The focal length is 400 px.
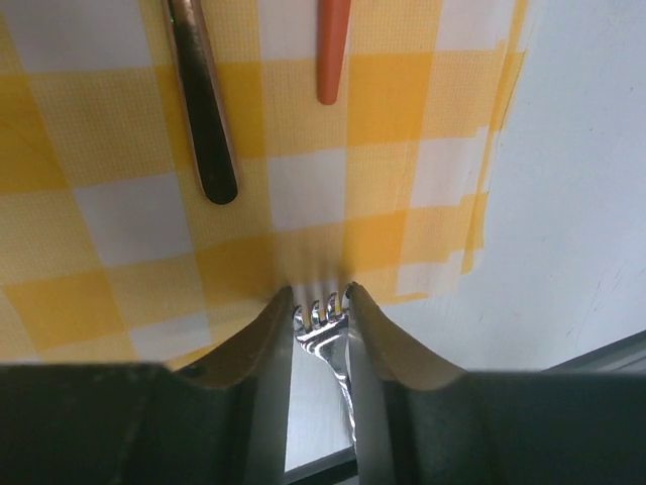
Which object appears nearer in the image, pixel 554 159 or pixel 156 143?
pixel 156 143

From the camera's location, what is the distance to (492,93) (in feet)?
0.42

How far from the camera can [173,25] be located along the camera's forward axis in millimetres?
86

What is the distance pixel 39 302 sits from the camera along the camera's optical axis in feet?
0.36

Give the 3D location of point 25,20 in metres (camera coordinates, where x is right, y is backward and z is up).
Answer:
(-0.058, -0.077, 0.044)

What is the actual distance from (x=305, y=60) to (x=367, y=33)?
18 millimetres

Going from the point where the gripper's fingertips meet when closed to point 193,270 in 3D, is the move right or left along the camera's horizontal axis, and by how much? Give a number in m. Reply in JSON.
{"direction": "left", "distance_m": 0.039}

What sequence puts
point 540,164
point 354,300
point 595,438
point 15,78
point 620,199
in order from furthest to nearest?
point 620,199 > point 540,164 > point 354,300 > point 15,78 > point 595,438

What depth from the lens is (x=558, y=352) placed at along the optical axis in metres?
0.29

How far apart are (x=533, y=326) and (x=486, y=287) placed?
75 millimetres

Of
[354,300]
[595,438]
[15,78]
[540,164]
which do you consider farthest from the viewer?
[540,164]

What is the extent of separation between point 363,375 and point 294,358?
0.08 meters

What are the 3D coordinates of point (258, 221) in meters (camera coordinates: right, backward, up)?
(-0.020, -0.123, 0.008)

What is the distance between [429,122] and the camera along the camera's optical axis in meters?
0.12

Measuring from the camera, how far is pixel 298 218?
0.13m

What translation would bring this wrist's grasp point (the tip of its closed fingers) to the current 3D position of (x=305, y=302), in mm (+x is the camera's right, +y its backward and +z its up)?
(-6, -1, -3)

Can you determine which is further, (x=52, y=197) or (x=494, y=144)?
(x=494, y=144)

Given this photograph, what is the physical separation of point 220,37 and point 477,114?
0.09 metres

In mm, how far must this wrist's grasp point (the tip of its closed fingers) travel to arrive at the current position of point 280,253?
26

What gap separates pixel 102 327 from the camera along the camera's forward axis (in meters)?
0.12

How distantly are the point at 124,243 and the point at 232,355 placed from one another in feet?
0.17

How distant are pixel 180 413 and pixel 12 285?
94 mm

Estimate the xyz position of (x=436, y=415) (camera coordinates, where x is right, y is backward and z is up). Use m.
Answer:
(0.013, -0.045, -0.019)

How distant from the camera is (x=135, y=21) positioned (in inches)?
3.30

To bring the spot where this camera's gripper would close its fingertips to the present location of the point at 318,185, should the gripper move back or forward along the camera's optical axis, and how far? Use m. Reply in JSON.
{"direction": "back", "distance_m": 0.025}

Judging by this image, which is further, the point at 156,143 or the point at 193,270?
the point at 193,270

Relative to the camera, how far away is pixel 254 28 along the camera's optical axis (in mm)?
93
